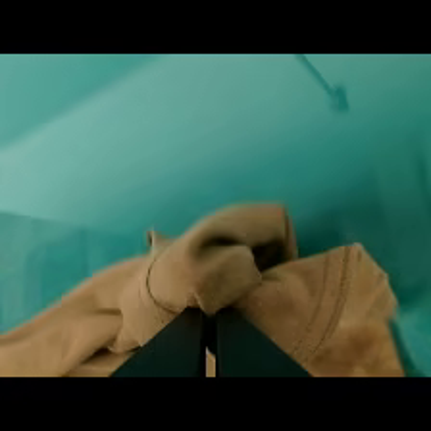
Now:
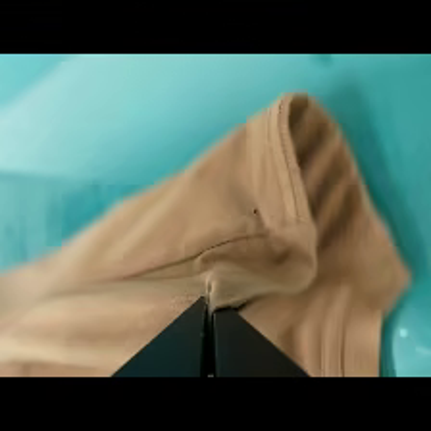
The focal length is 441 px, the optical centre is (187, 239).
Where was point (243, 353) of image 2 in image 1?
on the gripper
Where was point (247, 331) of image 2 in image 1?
on the gripper
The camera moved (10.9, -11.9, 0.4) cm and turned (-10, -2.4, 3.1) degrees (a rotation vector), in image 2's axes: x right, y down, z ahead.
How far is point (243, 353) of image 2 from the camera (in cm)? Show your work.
Same point in image 1: it moves with the camera, so can't triangulate
Depth ≈ 11.9 cm
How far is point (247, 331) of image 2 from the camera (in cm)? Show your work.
Same point in image 1: it moves with the camera, so can't triangulate
Depth ≈ 13.4 cm
